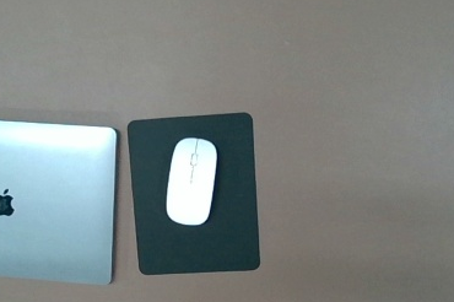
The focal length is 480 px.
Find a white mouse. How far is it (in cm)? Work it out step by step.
Location: (193, 166)
Edge pixels: (185, 223), (197, 138)
Size in pixels = sqrt((197 - 185)**2 + (223 - 138)**2) = 86 px
Actual size ~ 11.1 cm
Depth = focal length * actual size / size in pixels = 480 * 11.1 / 86 = 62.0 cm
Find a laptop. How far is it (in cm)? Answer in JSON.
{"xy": [1, 197], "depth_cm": 63.6}
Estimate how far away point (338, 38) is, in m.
0.596
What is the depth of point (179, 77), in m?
0.612
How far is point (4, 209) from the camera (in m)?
0.638
